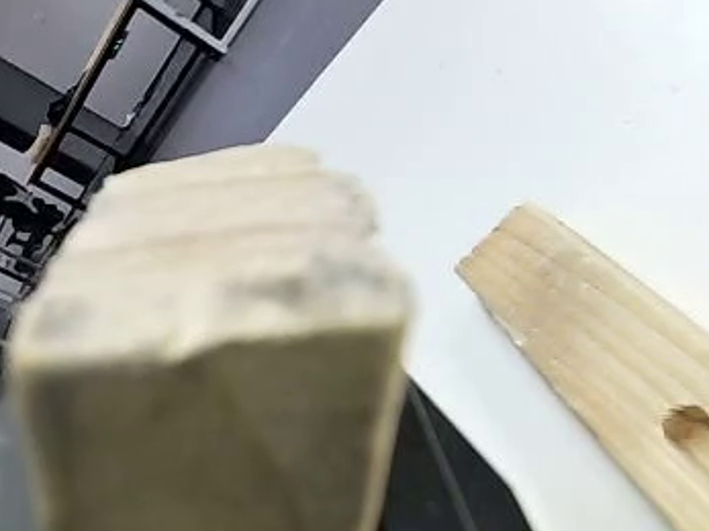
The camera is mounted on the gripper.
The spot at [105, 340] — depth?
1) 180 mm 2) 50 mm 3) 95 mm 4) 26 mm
2) 50 mm
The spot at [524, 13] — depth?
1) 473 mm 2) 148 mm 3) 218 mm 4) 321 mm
4) 321 mm
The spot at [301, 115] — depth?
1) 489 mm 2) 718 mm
1) 489 mm
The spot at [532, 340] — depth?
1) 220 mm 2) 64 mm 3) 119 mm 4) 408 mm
1) 220 mm
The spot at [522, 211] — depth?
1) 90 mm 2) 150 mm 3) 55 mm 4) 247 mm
4) 247 mm
